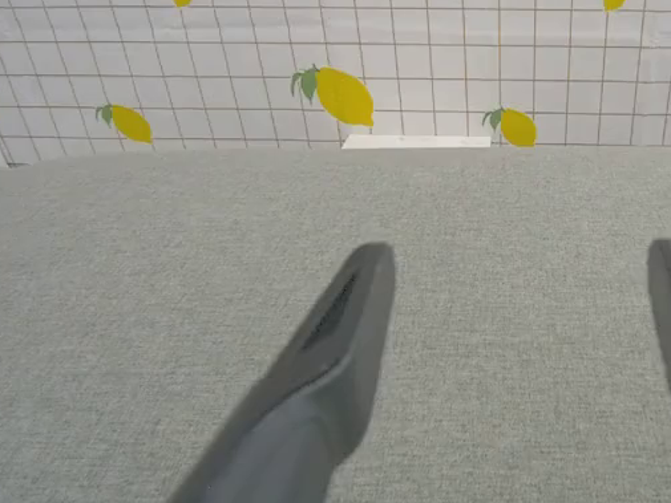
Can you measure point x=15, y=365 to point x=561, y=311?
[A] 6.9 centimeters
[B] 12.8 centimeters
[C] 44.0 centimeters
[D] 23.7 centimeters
[D]
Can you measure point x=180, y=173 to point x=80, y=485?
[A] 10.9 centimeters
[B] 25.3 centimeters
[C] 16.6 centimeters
[B]
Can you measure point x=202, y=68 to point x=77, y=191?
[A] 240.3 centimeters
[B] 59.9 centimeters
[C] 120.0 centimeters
[B]
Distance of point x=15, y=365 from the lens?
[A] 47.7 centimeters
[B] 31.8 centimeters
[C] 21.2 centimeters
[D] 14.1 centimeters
[B]
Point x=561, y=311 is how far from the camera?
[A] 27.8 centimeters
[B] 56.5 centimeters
[A]
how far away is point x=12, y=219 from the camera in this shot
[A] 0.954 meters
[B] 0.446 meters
[B]
